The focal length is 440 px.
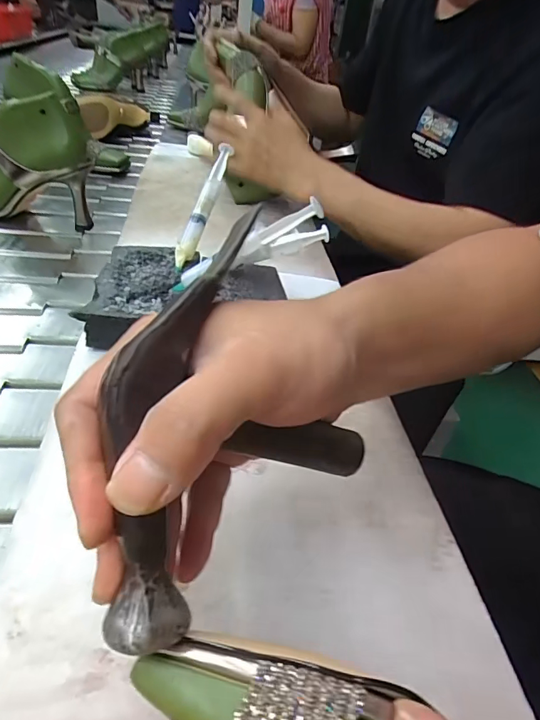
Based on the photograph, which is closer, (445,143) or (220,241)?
(220,241)

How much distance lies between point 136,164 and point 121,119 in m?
0.229

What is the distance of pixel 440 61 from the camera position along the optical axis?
0.646 metres

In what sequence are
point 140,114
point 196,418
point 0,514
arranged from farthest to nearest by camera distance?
1. point 140,114
2. point 0,514
3. point 196,418

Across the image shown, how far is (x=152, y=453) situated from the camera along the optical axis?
13.6cm

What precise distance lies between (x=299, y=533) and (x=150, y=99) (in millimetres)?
1740

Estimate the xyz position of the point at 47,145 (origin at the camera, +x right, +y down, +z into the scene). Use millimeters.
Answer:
(-282, -272, 560)

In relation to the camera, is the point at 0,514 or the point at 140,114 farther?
the point at 140,114

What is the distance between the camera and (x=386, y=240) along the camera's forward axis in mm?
616

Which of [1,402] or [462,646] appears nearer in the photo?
[462,646]

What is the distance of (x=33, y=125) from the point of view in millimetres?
549

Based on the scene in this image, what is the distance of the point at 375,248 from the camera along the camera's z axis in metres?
0.640

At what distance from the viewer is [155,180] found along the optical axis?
66.7 centimetres

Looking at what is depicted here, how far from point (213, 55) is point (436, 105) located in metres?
0.341

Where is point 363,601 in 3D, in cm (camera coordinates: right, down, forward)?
(4.9, 12.6, 23.1)

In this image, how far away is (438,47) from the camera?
2.057 feet

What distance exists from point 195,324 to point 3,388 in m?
0.293

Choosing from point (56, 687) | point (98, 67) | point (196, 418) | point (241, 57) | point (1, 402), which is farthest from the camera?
point (98, 67)

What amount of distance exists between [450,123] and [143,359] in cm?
66.1

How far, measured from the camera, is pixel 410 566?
0.248 m

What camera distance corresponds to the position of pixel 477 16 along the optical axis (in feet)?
1.880

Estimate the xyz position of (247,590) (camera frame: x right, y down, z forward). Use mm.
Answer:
(-12, 118, 227)

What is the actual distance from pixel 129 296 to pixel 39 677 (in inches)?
10.13
